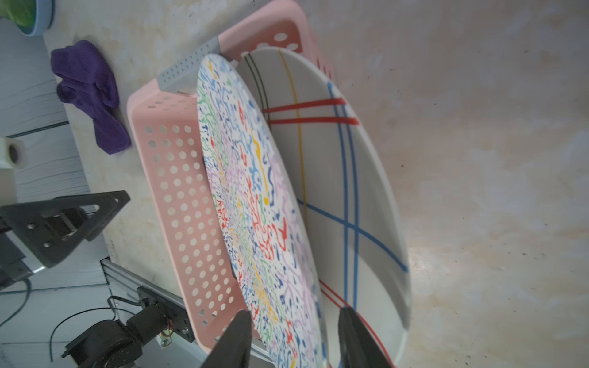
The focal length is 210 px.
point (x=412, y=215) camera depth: 184 mm
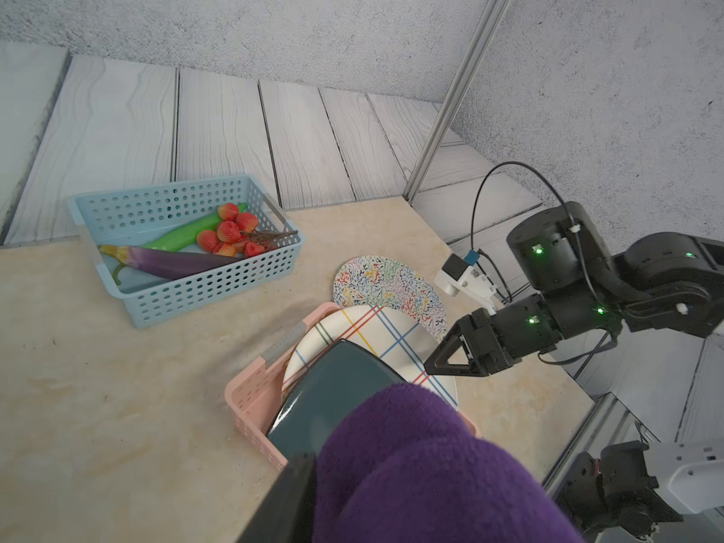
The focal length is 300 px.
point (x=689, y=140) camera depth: 531 mm
